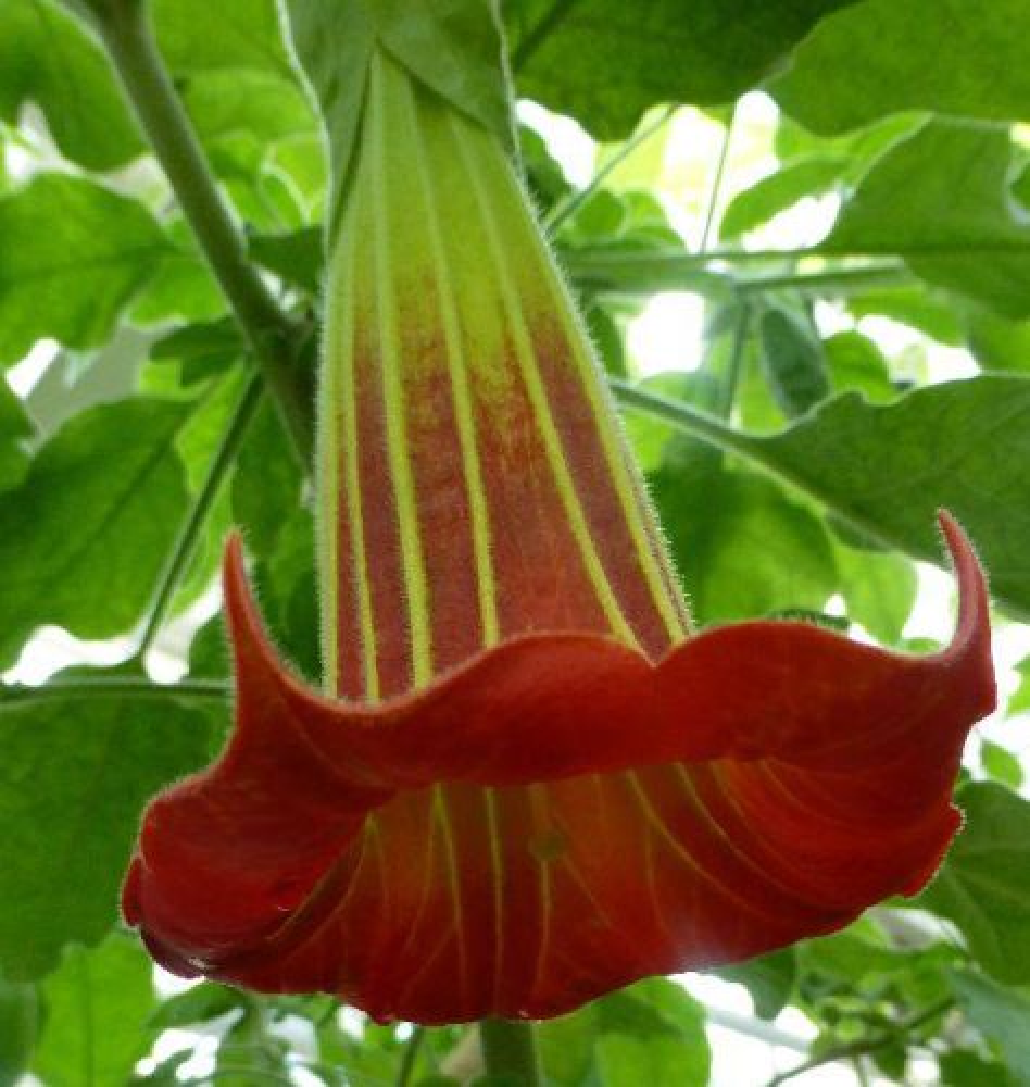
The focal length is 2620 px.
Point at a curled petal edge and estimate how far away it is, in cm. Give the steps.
Position in the image: (629, 696)
Edges: (237, 722), (994, 683)
Size in the image = √((994 - 237)² + (722 - 683)²) = 758 px
Physical size ≈ 8.3 cm
Depth = focal length · physical size / size in the image = 2620 · 8.3 / 758 = 28.7 cm
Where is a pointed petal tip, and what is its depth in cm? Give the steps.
Position in the image: (970, 611)
Edges: (946, 509), (985, 714)
Size in the image = √((985 - 946)² + (714 - 509)²) = 209 px
Physical size ≈ 2.3 cm
Depth = focal length · physical size / size in the image = 2620 · 2.3 / 209 = 28.8 cm
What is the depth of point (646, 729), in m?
0.291
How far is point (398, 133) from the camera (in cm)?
38.0
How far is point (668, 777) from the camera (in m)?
0.367
